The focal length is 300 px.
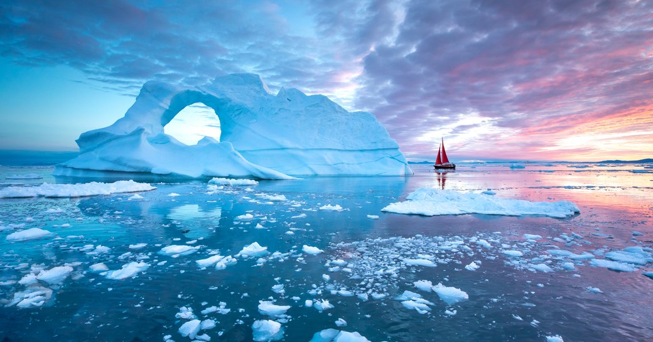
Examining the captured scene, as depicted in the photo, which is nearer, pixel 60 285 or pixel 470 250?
pixel 60 285

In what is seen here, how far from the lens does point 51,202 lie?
30.9 feet

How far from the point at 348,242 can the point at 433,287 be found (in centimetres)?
202

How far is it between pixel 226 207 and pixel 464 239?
21.7 ft

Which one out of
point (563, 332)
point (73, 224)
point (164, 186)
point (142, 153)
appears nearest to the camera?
point (563, 332)

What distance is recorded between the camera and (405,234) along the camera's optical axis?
18.6ft

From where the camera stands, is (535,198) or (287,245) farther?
(535,198)

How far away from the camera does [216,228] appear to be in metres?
6.15

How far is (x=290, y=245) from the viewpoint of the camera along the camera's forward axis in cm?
486

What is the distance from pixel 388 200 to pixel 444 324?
861 centimetres

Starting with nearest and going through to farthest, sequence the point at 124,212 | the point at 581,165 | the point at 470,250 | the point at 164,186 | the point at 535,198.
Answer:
the point at 470,250 < the point at 124,212 < the point at 535,198 < the point at 164,186 < the point at 581,165

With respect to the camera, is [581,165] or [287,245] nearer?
[287,245]

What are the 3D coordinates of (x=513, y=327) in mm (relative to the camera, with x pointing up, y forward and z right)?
(-1282, 2447, 1531)

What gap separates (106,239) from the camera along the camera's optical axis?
16.8 feet

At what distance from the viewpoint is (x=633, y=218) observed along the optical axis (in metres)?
7.43

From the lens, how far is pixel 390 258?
4184 millimetres

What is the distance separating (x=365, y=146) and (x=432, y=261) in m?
26.6

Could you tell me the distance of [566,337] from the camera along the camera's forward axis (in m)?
2.34

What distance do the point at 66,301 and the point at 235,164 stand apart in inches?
724

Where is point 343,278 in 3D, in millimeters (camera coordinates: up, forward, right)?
(-1250, 3469, 193)

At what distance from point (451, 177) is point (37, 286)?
3020cm

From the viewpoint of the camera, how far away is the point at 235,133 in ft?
93.8

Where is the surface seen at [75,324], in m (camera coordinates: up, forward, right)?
(-1.26, 2.45, -2.05)
